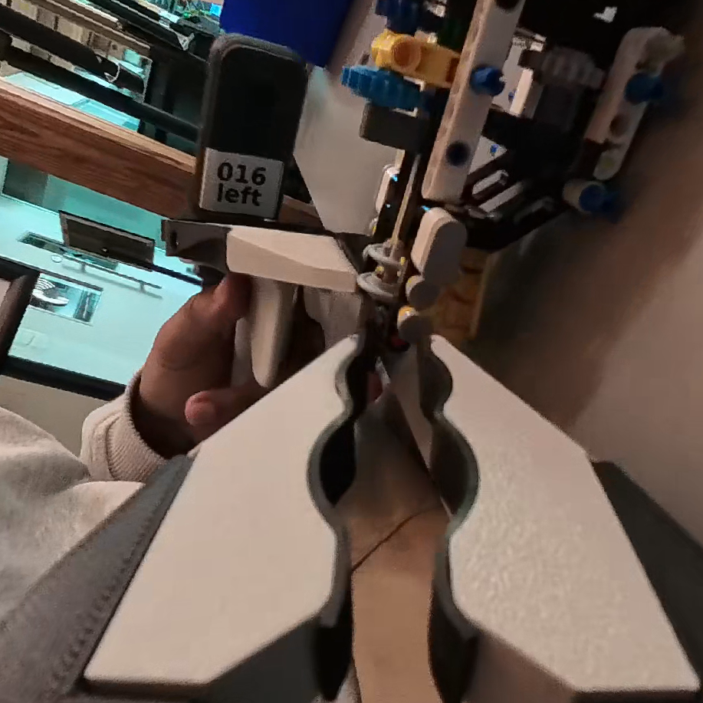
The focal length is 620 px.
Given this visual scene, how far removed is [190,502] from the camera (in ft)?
0.28

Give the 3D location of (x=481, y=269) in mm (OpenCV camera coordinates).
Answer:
(35, -21, 162)

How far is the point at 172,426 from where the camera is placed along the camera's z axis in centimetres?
32.9

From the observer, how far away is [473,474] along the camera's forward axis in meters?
0.09

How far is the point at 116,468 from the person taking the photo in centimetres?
36.5

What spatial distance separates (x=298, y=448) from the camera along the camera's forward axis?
9.5 centimetres

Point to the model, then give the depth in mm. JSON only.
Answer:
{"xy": [496, 40], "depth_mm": 131}

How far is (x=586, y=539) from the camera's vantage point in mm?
77

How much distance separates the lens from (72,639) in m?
0.07

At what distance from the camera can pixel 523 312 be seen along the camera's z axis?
0.545ft
